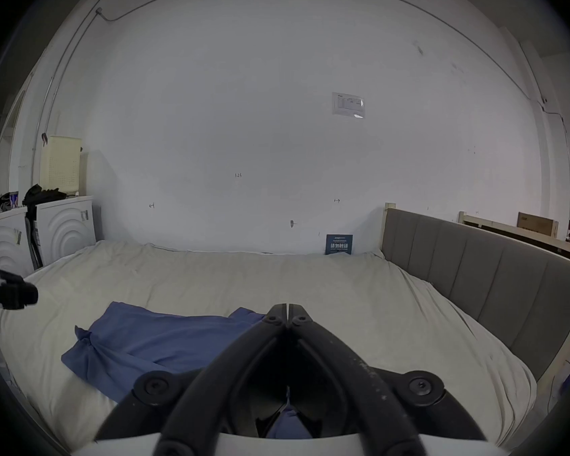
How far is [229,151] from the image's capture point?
1.083 m

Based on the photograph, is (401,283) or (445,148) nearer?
(401,283)

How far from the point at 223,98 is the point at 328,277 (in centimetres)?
121.9

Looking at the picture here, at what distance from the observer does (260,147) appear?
1082 millimetres

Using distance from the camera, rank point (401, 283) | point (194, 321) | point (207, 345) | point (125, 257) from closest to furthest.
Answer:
point (207, 345) < point (194, 321) < point (401, 283) < point (125, 257)

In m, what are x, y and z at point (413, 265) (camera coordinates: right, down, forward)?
(0.596, 0.181, 0.750)

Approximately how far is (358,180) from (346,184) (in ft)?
0.277

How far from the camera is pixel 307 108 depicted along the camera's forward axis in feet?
3.401

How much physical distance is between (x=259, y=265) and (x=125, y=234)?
1.149 meters

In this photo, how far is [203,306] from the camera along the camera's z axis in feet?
1.816

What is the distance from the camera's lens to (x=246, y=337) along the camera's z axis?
74 mm

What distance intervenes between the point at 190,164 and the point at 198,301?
2.904 feet

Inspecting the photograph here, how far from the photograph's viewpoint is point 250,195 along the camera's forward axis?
1136 millimetres

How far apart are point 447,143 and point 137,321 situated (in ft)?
6.823

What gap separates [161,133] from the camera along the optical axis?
3.406 ft

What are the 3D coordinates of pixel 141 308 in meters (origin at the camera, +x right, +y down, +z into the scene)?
(-0.463, 0.261, 0.473)

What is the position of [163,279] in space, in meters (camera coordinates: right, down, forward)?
(-0.510, 0.219, 0.685)

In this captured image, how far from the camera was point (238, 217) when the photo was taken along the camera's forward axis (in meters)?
1.159

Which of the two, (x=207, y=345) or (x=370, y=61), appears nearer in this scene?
(x=207, y=345)

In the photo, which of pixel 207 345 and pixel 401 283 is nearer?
pixel 207 345

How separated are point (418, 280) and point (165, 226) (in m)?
1.490

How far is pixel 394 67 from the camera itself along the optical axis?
94.8 centimetres

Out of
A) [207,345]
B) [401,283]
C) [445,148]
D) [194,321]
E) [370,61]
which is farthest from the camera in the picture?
[445,148]
